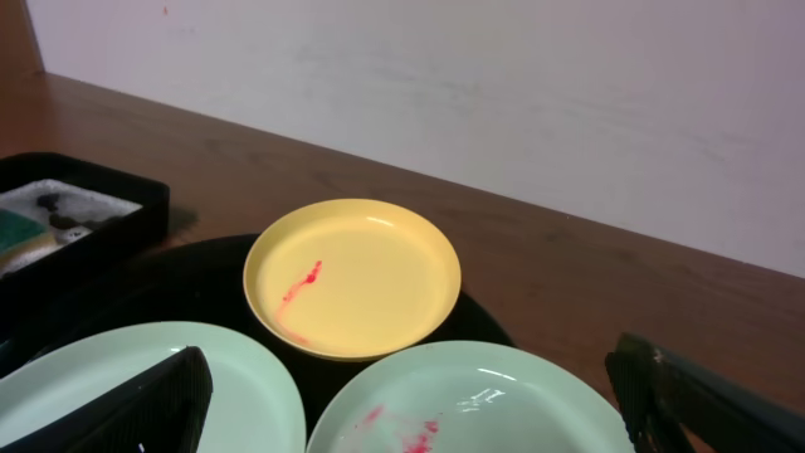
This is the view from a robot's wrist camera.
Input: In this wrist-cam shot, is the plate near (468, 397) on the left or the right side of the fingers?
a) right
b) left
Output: a
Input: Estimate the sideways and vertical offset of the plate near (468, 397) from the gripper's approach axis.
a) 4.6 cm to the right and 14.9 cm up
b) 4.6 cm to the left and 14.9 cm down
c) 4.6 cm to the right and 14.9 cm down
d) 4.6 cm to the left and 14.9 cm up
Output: c
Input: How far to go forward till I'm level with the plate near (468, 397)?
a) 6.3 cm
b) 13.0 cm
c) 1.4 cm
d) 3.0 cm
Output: b
